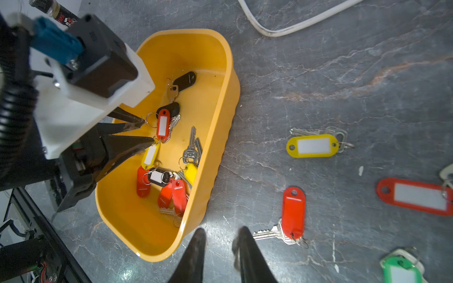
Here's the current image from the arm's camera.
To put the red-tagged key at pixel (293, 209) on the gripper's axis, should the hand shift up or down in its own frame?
Down.

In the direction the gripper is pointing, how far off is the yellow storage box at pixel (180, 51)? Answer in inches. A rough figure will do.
7 in.

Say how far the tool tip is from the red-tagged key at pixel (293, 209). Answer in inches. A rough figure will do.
4 in.

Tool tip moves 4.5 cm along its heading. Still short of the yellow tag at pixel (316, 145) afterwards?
Yes.

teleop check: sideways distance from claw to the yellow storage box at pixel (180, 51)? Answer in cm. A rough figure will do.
Left: 6 cm.

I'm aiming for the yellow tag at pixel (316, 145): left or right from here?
Right.

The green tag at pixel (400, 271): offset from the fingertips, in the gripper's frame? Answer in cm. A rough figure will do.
Right: 14 cm, then down: 6 cm, then forward: 1 cm.

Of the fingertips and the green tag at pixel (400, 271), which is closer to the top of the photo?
The fingertips.

